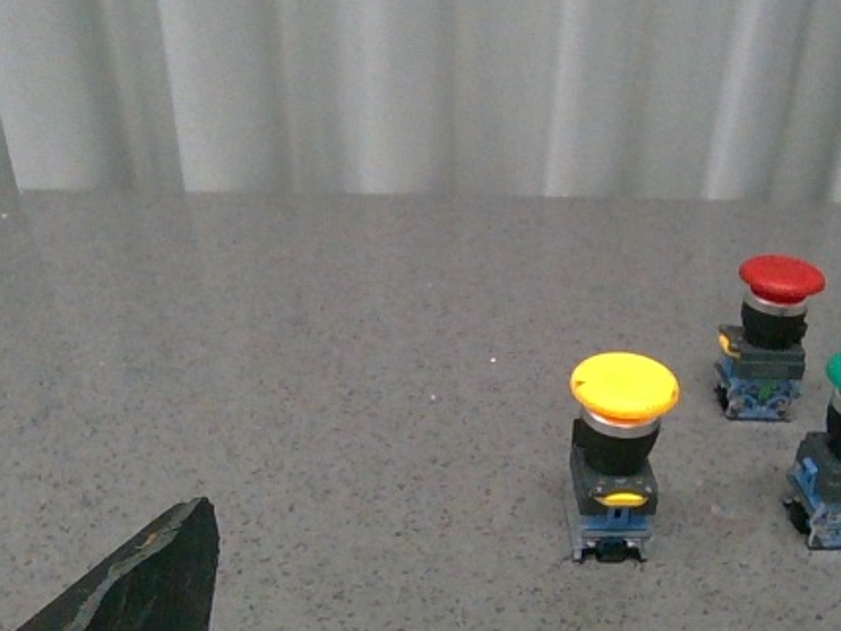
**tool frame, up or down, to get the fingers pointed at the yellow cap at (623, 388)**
down

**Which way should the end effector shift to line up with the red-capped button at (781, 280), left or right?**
right

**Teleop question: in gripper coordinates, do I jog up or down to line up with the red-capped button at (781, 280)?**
down

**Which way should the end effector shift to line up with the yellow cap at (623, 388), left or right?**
right

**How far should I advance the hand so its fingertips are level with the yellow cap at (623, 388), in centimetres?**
15.6

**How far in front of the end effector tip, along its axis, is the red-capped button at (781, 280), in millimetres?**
247

